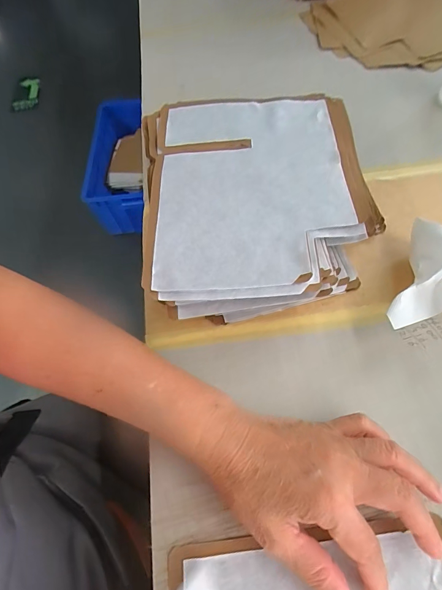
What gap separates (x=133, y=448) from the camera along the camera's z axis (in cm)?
38.7

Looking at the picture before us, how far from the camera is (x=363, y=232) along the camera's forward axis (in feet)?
1.010

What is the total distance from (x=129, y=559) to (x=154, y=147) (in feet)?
1.331

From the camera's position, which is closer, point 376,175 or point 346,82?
point 376,175

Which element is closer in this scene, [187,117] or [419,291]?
[419,291]

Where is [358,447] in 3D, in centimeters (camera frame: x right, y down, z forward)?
(9.3, 10.3, 23.3)

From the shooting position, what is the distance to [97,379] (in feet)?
0.807

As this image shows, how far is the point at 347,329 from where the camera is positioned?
31.4 centimetres

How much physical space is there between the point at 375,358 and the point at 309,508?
5.71 inches

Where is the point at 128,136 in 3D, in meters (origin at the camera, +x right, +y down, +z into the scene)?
(-0.346, -0.591, 1.345)

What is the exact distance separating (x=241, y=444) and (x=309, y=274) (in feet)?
0.470

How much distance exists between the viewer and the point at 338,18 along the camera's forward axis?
55.8 cm

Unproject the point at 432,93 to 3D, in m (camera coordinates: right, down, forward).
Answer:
(0.276, -0.263, 0.462)

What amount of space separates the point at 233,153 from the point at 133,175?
1007 mm

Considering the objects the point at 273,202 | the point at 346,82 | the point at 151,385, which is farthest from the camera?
the point at 346,82

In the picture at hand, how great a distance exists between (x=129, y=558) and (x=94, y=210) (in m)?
1.052

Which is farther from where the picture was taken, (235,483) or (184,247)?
(184,247)

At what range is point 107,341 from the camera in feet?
0.840

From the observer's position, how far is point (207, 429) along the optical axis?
0.234 m

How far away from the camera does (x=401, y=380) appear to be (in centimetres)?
29.4

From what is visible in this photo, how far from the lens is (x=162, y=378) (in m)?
0.252

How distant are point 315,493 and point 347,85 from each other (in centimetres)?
49.9

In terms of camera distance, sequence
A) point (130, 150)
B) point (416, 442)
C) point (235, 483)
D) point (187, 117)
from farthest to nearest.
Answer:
point (130, 150) > point (187, 117) > point (416, 442) > point (235, 483)
